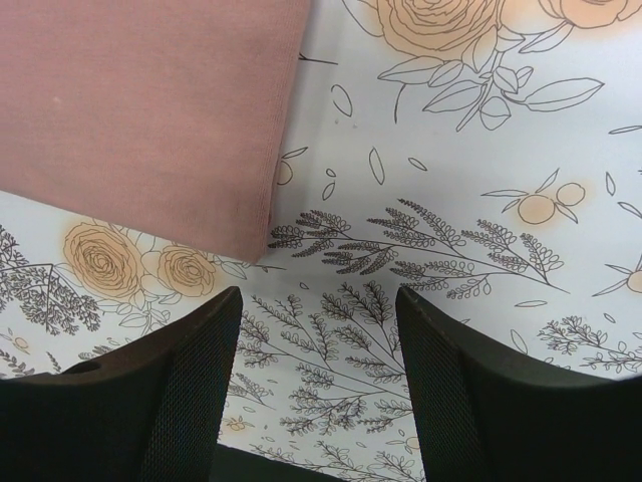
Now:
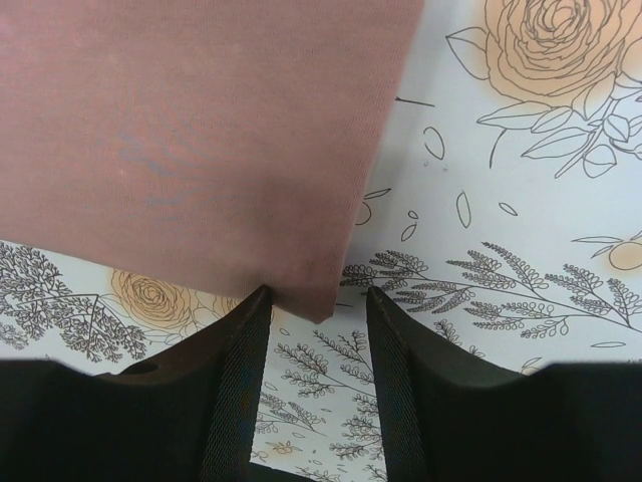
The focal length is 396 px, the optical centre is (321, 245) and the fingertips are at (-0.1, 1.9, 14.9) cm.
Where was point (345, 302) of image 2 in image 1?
[278, 265]
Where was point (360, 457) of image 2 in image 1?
[310, 432]
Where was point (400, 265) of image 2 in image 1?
[325, 225]
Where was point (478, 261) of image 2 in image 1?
[397, 219]
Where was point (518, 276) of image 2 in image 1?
[436, 233]
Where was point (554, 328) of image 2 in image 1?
[477, 288]
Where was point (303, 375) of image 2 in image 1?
[247, 343]
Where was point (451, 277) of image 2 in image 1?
[374, 236]
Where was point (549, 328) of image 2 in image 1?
[472, 288]
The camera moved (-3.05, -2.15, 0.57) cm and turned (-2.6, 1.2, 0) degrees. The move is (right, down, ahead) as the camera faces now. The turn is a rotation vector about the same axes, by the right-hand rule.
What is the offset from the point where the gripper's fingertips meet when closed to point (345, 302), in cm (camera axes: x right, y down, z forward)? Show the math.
Same point in image 1: (278, 265)
Lens distortion: small
Corrected for the turn = (278, 265) rotated by (2.6, -1.2, 0) degrees = (270, 247)
Shift in x = 270 - 345 = -75 px
Pixels from centre = 270 - 321 = -51 px
Depth = (focal length * move right - pixels from centre * move ahead) / shift = (396 * (-3.05) - (-51) * 0.57) / (-75) = (-1207.8 - (-29.07)) / (-75) = -1178.73 / (-75) = 15.7 cm
Right of the camera = (x - centre x) * depth / focal length = (345 - 321) * 15.7 / 396 = 1.0 cm
Down from the camera = (y - centre y) * depth / focal length = (302 - 245) * 15.7 / 396 = 2.3 cm
Offset = (right, down, depth) - fingertips = (1.0, 2.3, 15.7) - (-0.1, 1.9, 14.9) = (1.1, 0.4, 0.8) cm
Is that point where the fingertips would close? yes
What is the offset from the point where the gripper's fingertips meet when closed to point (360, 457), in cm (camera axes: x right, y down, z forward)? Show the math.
Same point in image 1: (310, 432)
Lens distortion: small
Corrected for the turn = (310, 432) rotated by (2.6, -1.2, 0) degrees = (302, 411)
Shift in x = 302 - 360 = -58 px
Pixels from centre = 302 - 321 = -19 px
Depth = (focal length * move right - pixels from centre * move ahead) / shift = (396 * (-3.05) - (-19) * 0.57) / (-58) = (-1207.8 - (-10.83)) / (-58) = -1196.97 / (-58) = 20.6 cm
Right of the camera = (x - centre x) * depth / focal length = (360 - 321) * 20.6 / 396 = 2.0 cm
Down from the camera = (y - centre y) * depth / focal length = (457 - 245) * 20.6 / 396 = 11.0 cm
Offset = (right, down, depth) - fingertips = (2.0, 11.0, 20.6) - (-0.1, 1.9, 14.9) = (2.1, 9.1, 5.7) cm
Is that point where the fingertips would close? no
